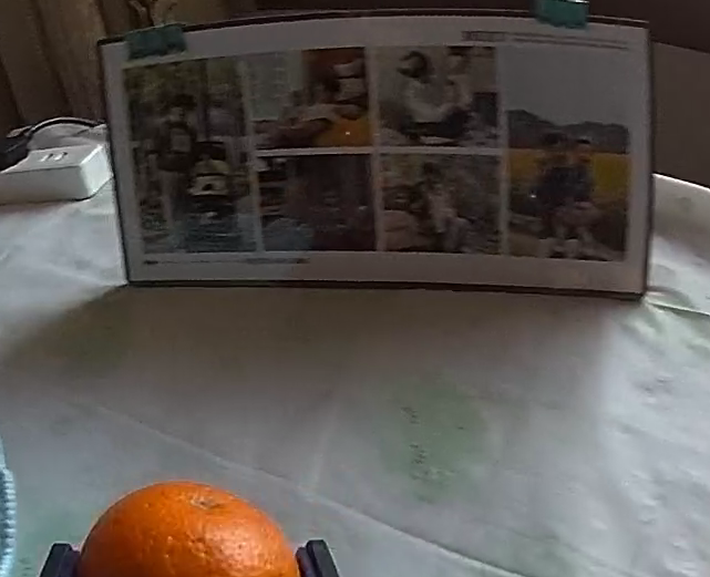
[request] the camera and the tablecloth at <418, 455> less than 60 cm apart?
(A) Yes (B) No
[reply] A
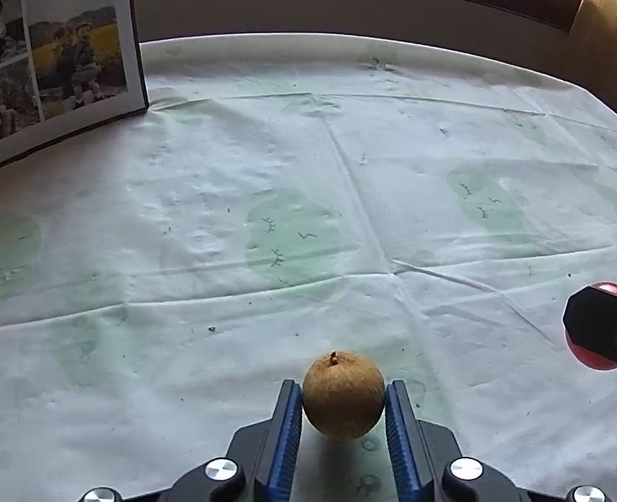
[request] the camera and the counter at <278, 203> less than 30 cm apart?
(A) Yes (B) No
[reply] A
